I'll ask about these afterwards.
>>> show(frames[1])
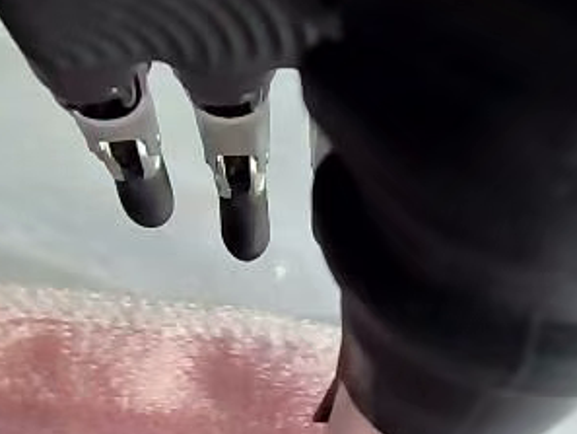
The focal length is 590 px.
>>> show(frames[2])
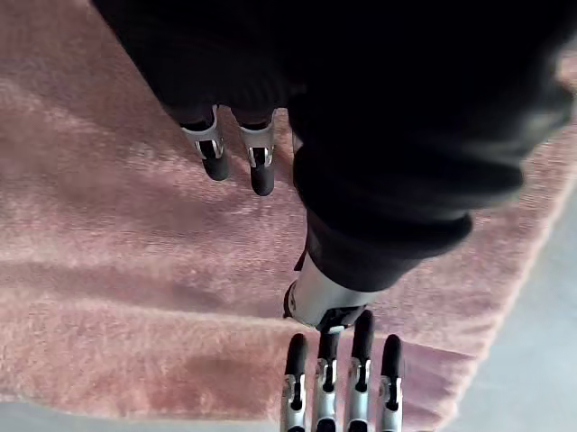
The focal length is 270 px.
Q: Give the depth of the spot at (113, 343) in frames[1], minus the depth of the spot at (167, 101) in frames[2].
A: 6.6 cm
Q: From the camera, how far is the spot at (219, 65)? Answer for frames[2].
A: around 7.3 cm
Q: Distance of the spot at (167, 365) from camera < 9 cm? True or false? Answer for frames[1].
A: false
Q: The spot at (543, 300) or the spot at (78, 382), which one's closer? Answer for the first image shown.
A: the spot at (543, 300)
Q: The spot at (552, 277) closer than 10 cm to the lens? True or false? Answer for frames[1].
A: true
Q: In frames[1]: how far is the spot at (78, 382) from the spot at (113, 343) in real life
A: around 1.3 cm
